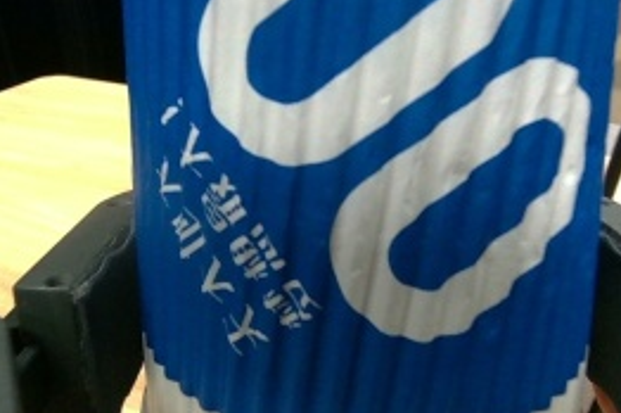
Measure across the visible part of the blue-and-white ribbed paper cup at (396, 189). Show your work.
Actual size: about 5.4 cm
Opposite edges: (136, 189), (598, 189)
Apparent size = 598 - 136 = 462 px
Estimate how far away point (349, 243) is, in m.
0.052
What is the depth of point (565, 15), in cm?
4.9
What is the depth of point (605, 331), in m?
0.075
